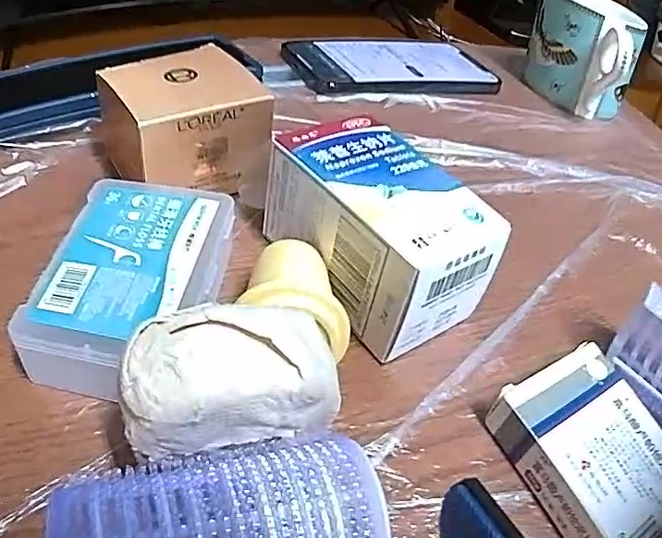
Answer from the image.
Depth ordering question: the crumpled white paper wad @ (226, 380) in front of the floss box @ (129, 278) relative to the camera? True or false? True.
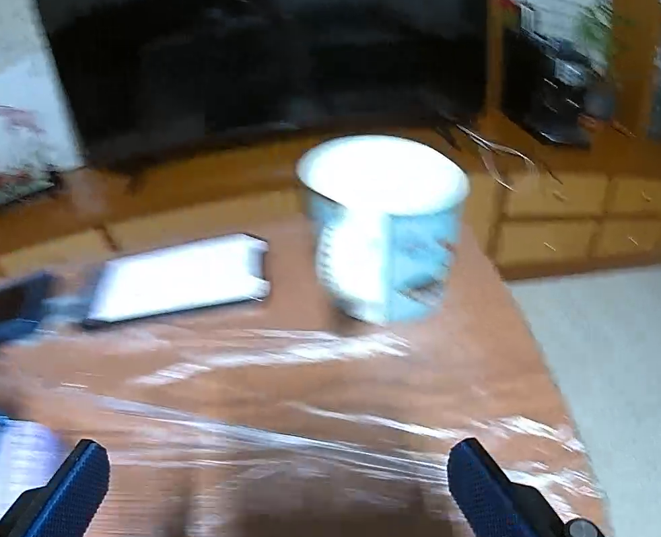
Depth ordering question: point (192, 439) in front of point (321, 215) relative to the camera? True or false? True.
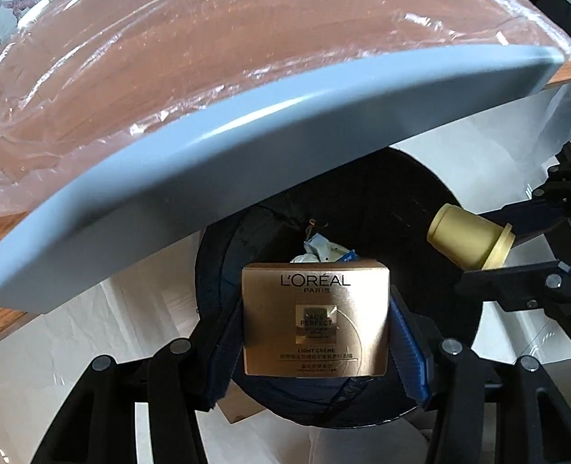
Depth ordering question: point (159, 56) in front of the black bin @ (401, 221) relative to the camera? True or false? True.
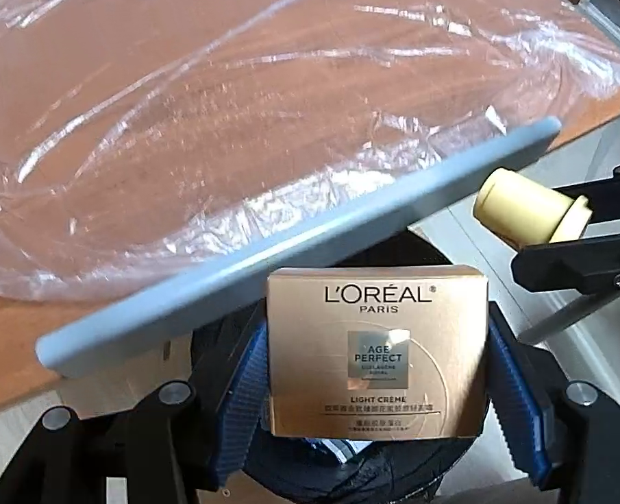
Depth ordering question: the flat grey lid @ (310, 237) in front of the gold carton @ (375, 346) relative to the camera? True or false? False.
